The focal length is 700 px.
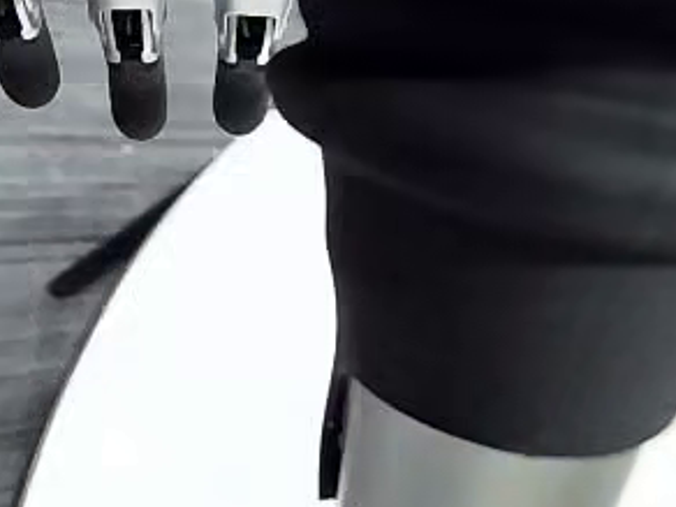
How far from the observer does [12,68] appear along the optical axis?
172 millimetres

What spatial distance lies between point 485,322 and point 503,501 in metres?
0.018

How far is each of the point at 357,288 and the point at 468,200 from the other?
1.6cm

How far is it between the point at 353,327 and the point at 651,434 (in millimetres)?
29

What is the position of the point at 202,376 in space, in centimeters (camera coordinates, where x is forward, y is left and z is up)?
(28.9, 5.6, -5.1)

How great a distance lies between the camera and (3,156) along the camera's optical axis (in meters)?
0.660

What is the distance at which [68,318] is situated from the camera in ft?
2.204

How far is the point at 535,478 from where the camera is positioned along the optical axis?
0.065 meters

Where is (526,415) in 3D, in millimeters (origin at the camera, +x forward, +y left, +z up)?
(63, -16, -14)

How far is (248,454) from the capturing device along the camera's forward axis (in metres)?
0.296

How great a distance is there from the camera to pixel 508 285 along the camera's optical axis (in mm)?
58

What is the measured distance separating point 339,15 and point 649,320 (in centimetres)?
3.5

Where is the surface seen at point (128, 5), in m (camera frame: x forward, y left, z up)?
(0.165, 0.051, 0.061)

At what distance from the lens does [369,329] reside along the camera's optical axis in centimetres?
6.7

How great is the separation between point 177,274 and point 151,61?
12.5 centimetres

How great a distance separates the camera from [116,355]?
26.9 cm

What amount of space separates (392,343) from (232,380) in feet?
0.790

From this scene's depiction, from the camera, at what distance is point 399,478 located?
0.228ft
